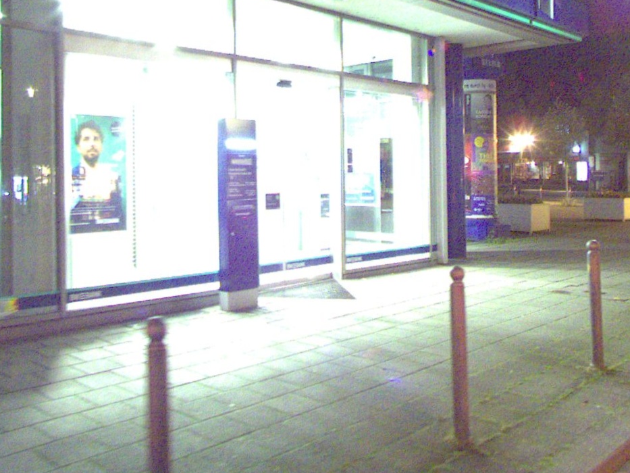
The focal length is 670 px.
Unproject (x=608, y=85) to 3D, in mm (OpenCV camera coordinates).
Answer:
(19993, -10217, 49186)

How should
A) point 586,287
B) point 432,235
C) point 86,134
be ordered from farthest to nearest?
point 432,235 → point 586,287 → point 86,134

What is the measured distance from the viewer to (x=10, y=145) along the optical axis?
19.9 ft

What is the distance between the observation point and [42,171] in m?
5.85

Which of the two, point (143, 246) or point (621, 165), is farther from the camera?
point (621, 165)

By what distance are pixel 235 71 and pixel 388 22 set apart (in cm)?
321

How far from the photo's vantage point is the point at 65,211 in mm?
5868

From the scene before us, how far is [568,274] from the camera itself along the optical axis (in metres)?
9.96

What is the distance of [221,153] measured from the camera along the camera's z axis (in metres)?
6.94

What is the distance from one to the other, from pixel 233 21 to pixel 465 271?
4928 millimetres

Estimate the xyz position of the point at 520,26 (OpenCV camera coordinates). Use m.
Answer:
(2.93, -2.93, 9.97)

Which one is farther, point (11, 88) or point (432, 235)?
point (432, 235)

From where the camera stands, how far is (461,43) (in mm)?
11355

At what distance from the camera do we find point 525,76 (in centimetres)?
6884

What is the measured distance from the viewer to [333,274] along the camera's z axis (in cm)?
923

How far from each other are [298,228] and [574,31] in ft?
18.0

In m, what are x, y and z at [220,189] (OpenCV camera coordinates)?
(-1.00, -0.48, 6.97)

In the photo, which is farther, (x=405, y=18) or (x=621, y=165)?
(x=621, y=165)

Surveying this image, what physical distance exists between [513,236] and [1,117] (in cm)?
1200

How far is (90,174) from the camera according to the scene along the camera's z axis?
654 centimetres

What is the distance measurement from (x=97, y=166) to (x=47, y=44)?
4.36 feet

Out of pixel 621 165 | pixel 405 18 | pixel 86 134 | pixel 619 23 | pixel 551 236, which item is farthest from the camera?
pixel 621 165

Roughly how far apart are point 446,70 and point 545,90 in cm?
5709
